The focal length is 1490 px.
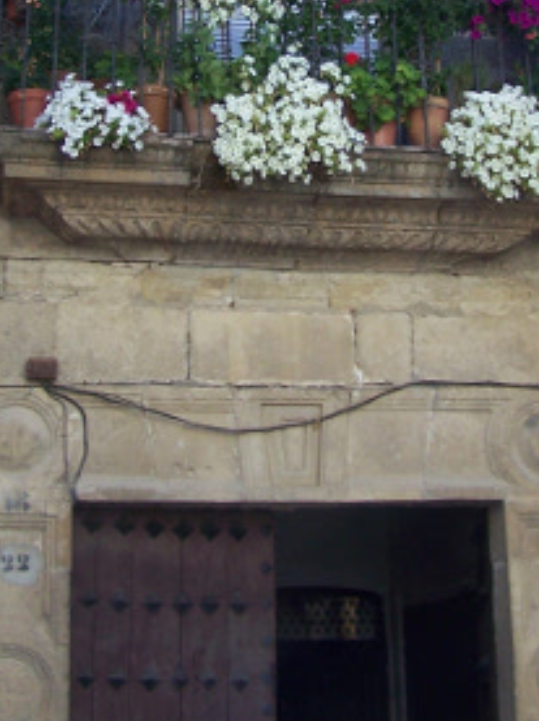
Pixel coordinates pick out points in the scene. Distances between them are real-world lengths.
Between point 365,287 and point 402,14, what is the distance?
1.31m

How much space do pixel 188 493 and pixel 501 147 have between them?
6.77 feet

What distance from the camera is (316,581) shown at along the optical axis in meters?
10.7

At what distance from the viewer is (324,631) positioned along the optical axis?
10.8 metres

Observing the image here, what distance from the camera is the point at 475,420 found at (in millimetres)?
7025

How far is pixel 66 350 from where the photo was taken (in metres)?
6.70

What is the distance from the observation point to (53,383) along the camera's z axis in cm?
663

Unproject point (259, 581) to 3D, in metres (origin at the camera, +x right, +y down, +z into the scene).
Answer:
(-0.05, 0.98, 6.84)

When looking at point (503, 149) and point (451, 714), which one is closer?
point (503, 149)

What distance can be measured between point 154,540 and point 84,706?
75 centimetres

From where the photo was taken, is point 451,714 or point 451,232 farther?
point 451,714

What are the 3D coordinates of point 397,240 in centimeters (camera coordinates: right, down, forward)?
(59, -55, 684)

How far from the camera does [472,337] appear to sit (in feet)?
23.3

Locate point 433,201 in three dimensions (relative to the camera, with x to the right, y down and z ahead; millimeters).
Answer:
(744, -717, 6698)

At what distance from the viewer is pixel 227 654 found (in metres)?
6.73

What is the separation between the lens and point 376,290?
7046 mm

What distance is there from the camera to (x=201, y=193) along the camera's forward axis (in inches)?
259

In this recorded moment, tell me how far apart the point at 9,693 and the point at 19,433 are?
1070 millimetres

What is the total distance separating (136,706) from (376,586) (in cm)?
444

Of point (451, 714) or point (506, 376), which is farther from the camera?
point (451, 714)

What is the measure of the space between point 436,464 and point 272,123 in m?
1.76
